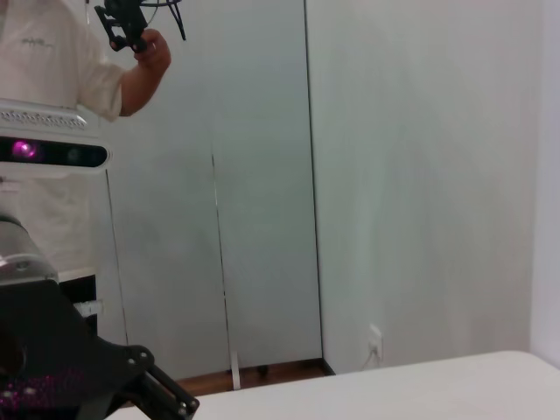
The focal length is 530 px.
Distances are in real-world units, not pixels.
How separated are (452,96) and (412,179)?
0.706 feet

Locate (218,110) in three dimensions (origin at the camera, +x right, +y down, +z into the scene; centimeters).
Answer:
(-19.7, -29.5, 154.8)

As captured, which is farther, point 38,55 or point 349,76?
point 349,76

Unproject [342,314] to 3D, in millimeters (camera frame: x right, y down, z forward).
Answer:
(169, 307, 1583)

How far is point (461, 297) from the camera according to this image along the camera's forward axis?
40.58 inches

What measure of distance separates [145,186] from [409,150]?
2.586ft

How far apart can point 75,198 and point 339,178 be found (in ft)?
2.316

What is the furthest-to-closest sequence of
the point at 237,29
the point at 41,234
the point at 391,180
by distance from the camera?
the point at 237,29
the point at 391,180
the point at 41,234

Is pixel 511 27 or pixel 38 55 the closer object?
pixel 511 27

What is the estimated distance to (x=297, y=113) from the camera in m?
1.597

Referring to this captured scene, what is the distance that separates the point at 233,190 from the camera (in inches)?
63.04

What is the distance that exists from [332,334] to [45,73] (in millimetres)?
1105

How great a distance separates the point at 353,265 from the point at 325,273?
212mm

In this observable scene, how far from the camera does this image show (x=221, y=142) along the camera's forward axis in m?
1.568

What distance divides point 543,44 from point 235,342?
1332 millimetres

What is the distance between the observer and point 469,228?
3.242ft

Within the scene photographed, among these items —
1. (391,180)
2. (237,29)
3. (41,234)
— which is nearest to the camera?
(41,234)

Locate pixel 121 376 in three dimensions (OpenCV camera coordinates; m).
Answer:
(-0.082, 0.082, 0.265)

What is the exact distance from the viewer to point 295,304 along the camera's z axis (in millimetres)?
1717

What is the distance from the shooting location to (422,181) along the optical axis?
111.5 centimetres

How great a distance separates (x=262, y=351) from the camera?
172.9 cm

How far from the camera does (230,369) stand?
170.2cm

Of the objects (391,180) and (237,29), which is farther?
(237,29)
